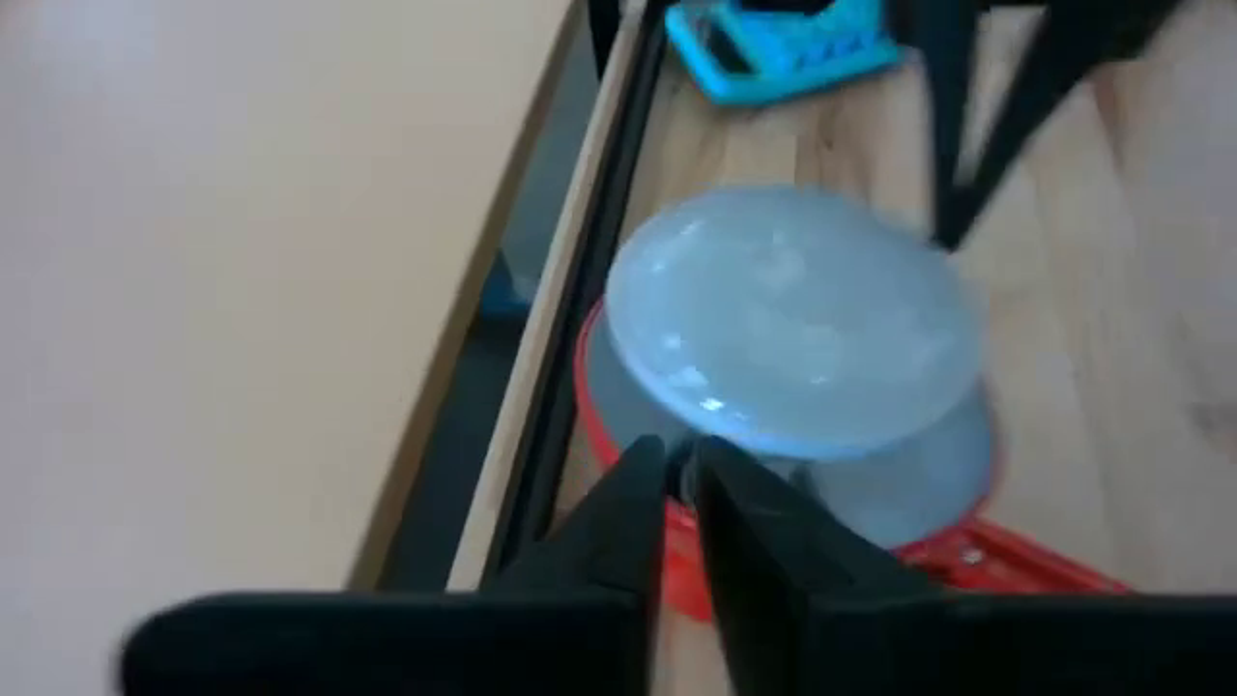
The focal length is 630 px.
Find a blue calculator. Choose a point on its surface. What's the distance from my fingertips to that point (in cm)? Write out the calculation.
Where the fingertips would meet: at (681, 463), depth ~ 11.0 cm
Blue calculator: at (762, 57), depth ~ 42.9 cm
Ahead = object depth - fingertip depth = 42.9 - 11.0 = 31.9 cm
Right of the fingertips ~ 8.6 cm
Down from the fingertips ~ -22.4 cm
Total distance = sqrt(ahead**2 + right**2 + down**2) = sqrt(31.9**2 + 8.6**2 + (-22.4)**2) = 39.9 cm
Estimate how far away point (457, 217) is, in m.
0.402
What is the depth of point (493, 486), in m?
0.304
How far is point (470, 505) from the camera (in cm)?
30.8
